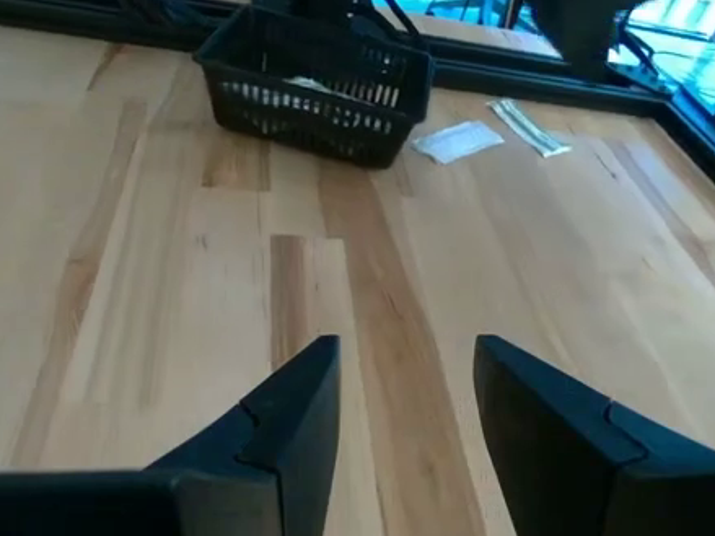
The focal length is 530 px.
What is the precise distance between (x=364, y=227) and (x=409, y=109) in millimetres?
113

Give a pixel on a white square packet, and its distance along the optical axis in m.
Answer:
[458,139], 0.438 m

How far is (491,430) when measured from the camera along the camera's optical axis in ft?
0.307

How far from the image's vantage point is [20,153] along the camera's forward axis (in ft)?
1.057

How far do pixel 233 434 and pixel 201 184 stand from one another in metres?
0.292

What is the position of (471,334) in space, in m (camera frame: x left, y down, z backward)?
(-0.063, 0.037, -0.292)

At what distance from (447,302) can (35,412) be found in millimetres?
208

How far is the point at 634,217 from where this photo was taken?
41.1cm

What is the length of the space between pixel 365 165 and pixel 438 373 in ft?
0.572

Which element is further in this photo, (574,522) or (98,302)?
(98,302)

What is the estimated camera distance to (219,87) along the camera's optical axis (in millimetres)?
353

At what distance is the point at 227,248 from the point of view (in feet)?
0.989

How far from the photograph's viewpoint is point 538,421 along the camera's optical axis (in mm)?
75

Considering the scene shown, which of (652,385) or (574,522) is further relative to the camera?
(652,385)

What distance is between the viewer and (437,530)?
21.4 cm

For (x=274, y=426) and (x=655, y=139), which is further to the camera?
(x=655, y=139)

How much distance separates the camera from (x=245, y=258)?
29.9 centimetres

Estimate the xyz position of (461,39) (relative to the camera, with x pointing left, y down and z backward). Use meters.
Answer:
(-0.118, -0.258, -0.591)
